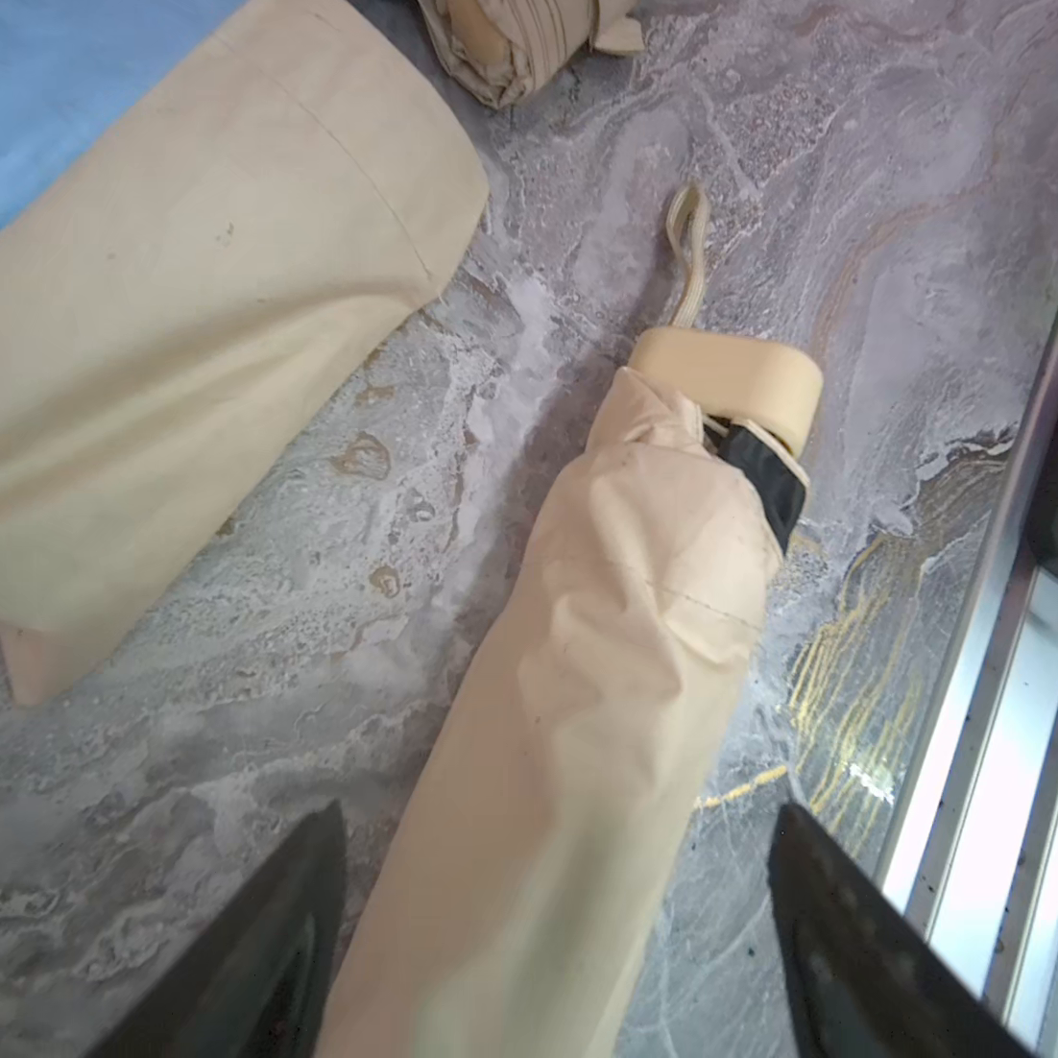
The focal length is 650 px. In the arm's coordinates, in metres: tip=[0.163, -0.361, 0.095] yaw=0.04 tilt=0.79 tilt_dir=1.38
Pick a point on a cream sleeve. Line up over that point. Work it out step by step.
Cream sleeve: at (571, 705)
Spot straight below the gripper: (518, 797)
Gap right in the image ≈ 0.011 m
Gap up in the image ≈ 0.016 m
Image right, in the arm's axes = (cos(yaw), sin(yaw)) = (cos(0.04), sin(0.04)) = (0.999, 0.040)
Image up, in the arm's axes = (-sin(yaw), cos(yaw)) = (-0.040, 0.999)
Move = gap right × image right + gap up × image up = 0.011 × (0.999, 0.040) + 0.016 × (-0.040, 0.999) = (0.010, 0.016) m
New position = tip + move = (0.163, -0.361) + (0.010, 0.016) = (0.173, -0.345) m
Distance to move = √(0.010² + 0.016²) = 0.019 m
Already lined up (within 0.02 m)? 0.019 < 0.02, so yes
